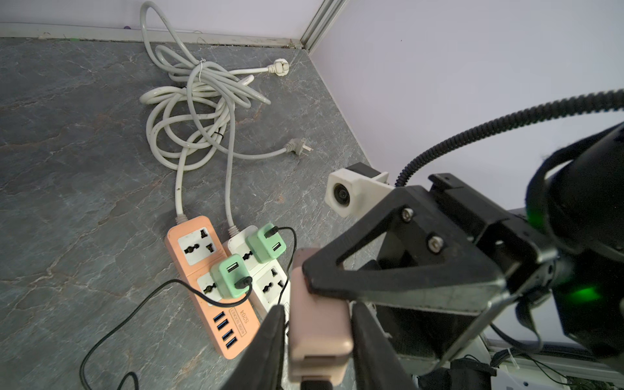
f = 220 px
Operator: Checking: how far is the green adapter at (265, 241) from my camera right now?
(a) 0.272 m
(b) 0.421 m
Robot: a
Operator: How distant is the white power strip at (267, 274) from the gripper fingertips?
(a) 0.115 m
(b) 0.228 m
Robot: b
Operator: How far across, left or right, is the green adapter at (265, 241) from the jaws?
(a) left 0.061 m
(b) right 0.061 m
Robot: a
Operator: Distance from the jaw tips to the orange power strip at (191, 240) along the approach axis?
(a) 0.151 m
(b) 0.085 m
Robot: a
Operator: hmm, the orange power strip at (191, 240)... left of my hand or right?
(a) right
(b) left
Robot: b
